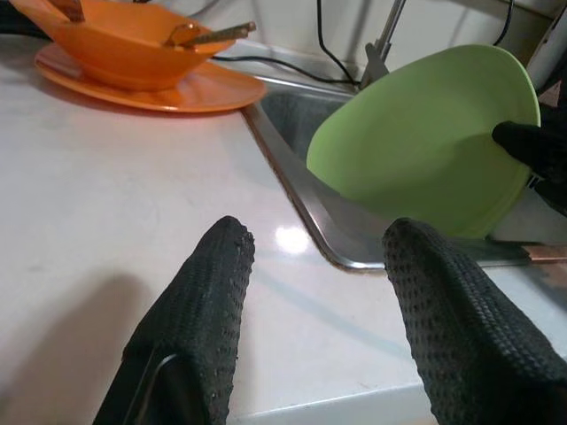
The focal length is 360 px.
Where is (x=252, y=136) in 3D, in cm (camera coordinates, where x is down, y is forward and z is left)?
(-7.0, 32.9, 3.1)

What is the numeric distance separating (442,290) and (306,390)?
90mm

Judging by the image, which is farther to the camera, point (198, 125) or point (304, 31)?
point (304, 31)

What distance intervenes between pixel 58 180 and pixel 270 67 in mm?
448

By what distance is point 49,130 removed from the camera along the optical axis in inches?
9.43

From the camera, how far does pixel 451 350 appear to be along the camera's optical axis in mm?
64

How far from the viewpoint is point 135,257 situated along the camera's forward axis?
166 mm

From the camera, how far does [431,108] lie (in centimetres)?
33.4

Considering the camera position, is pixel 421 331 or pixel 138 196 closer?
pixel 421 331

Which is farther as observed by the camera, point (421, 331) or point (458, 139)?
point (458, 139)

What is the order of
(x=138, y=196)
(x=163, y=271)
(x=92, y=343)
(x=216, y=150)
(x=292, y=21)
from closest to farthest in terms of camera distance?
(x=92, y=343) < (x=163, y=271) < (x=138, y=196) < (x=216, y=150) < (x=292, y=21)

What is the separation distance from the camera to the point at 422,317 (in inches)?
3.05

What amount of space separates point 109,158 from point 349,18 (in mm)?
509

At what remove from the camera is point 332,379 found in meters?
0.144

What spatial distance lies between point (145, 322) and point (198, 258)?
17mm

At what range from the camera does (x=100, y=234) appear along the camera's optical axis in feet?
0.563

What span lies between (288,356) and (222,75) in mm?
375

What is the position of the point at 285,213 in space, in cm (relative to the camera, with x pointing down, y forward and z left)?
(0.1, 23.3, 0.0)

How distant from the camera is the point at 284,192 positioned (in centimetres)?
25.6

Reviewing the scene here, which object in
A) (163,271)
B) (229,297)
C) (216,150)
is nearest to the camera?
(229,297)

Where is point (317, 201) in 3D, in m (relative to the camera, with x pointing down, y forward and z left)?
(-0.007, 0.250, -0.022)

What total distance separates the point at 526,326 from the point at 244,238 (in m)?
0.063

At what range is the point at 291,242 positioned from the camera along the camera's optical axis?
0.686 feet
